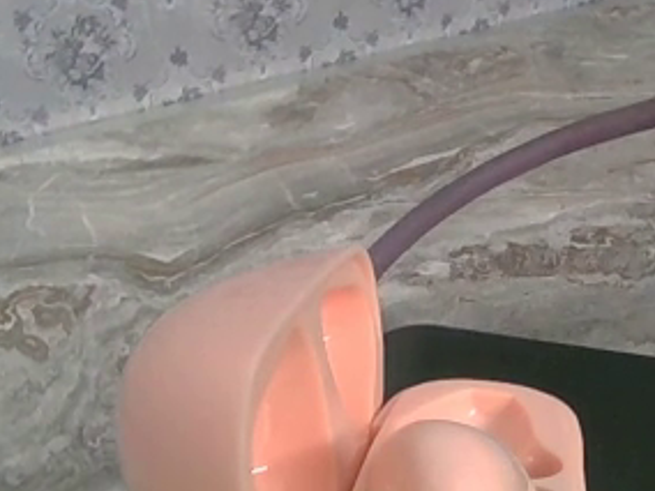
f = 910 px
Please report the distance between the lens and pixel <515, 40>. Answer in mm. It's about 648 mm away.
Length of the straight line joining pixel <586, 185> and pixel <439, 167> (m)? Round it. I get 0.09 m.
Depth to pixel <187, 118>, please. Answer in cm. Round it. Looks like 57 cm.
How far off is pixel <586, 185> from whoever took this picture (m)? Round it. Somewhere near 0.52 m.
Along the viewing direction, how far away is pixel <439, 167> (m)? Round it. Somewhere near 0.53 m.
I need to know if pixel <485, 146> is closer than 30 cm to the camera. no
